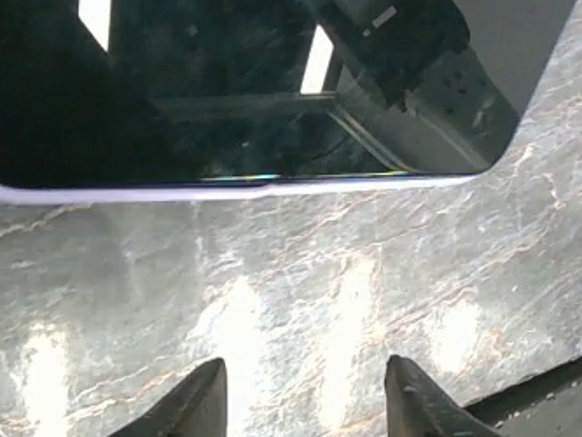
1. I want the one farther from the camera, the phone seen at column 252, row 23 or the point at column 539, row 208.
The point at column 539, row 208.
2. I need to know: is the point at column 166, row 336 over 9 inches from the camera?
no
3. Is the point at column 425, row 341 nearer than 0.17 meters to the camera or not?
no
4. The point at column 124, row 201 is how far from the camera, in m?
About 0.151 meters.
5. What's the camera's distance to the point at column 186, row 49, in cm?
That's 13.2 centimeters.
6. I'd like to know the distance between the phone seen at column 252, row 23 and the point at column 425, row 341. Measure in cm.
It comes to 15.6 centimeters.
